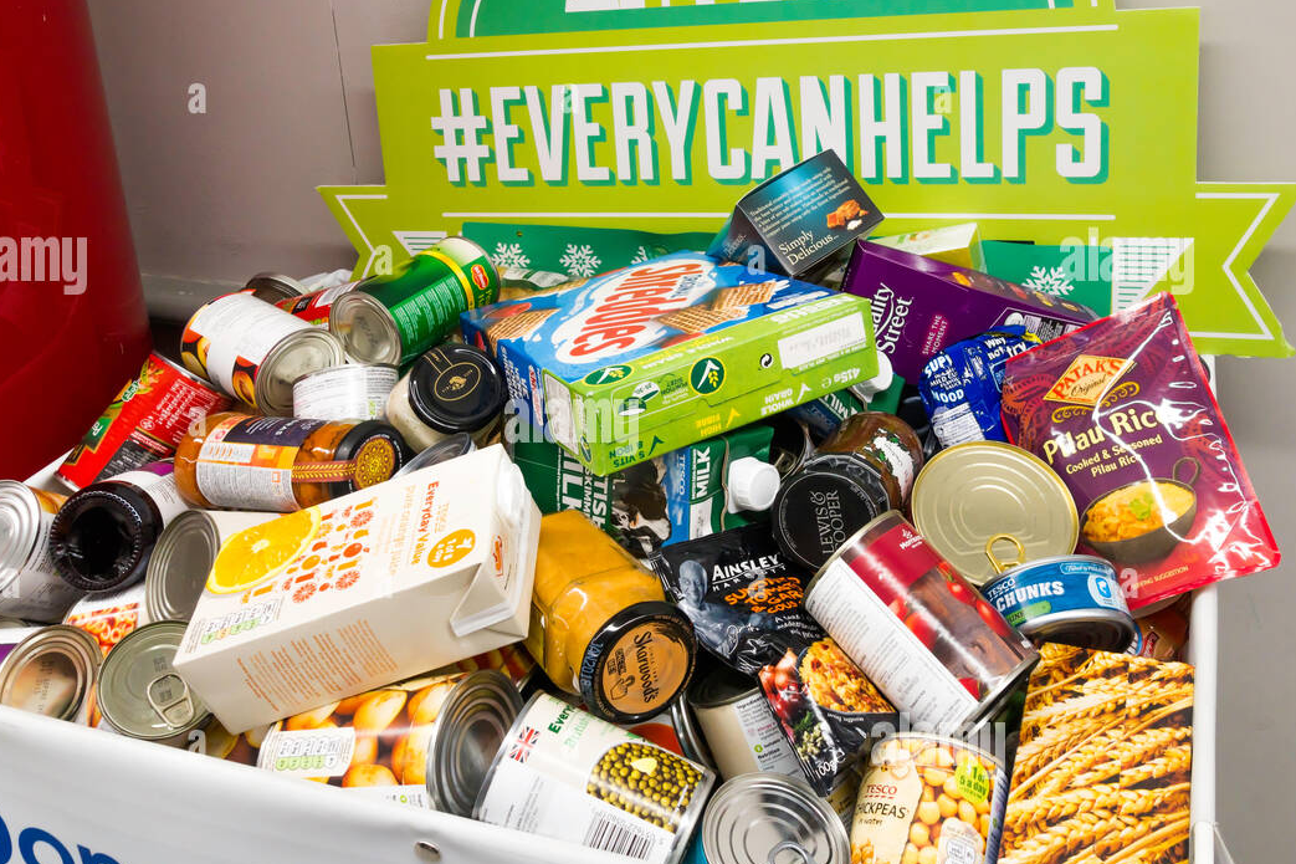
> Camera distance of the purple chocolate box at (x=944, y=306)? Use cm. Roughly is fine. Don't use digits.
Eighty centimetres.
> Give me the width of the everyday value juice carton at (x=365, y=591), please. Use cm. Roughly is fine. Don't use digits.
Eight centimetres.
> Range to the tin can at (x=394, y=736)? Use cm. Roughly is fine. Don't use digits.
Sixty-five centimetres.
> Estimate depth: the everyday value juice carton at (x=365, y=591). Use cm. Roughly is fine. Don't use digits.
Sixty-five centimetres.
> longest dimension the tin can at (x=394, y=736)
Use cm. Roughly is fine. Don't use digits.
Eleven centimetres.
